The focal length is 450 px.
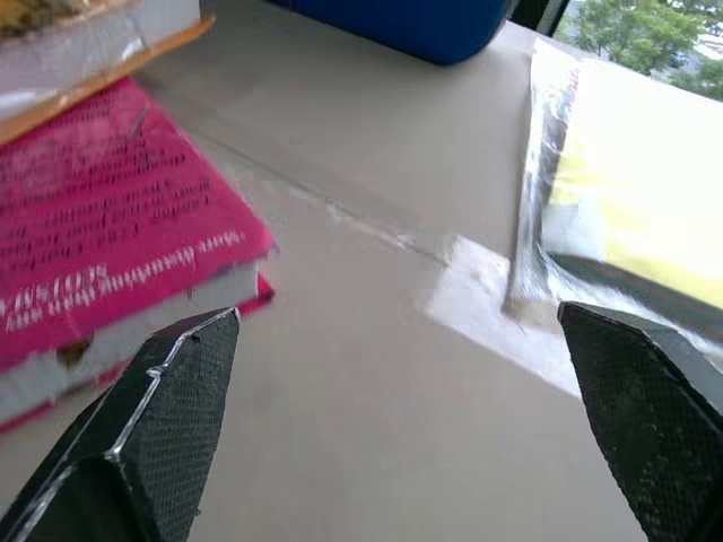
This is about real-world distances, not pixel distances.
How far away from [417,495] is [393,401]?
0.104 feet

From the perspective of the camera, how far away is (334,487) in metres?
0.136

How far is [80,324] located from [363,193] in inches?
5.56

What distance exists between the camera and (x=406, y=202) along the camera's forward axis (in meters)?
0.229

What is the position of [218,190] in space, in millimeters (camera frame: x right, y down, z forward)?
(-52, -31, 169)

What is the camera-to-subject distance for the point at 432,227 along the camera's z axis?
221 millimetres

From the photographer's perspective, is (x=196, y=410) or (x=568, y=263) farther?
(x=568, y=263)

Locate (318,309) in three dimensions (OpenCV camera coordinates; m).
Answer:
(-0.015, 0.016, 0.177)

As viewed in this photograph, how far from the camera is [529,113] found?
319mm

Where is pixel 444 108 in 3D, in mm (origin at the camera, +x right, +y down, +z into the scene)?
(61, -111, 306)

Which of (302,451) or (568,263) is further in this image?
(568,263)

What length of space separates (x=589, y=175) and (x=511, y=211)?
0.076m

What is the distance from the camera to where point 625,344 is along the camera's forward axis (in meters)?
0.078

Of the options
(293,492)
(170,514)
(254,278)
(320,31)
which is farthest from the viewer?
(320,31)

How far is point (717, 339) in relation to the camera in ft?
0.656

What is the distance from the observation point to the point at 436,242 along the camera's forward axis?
8.46 inches

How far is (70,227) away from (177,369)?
10.5 cm

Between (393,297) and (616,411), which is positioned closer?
(616,411)

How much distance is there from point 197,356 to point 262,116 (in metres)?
0.199

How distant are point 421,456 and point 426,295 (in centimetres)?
6.9

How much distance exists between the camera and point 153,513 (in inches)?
2.43

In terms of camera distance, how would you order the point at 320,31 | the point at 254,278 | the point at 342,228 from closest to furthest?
the point at 254,278 < the point at 342,228 < the point at 320,31

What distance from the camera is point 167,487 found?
66 mm
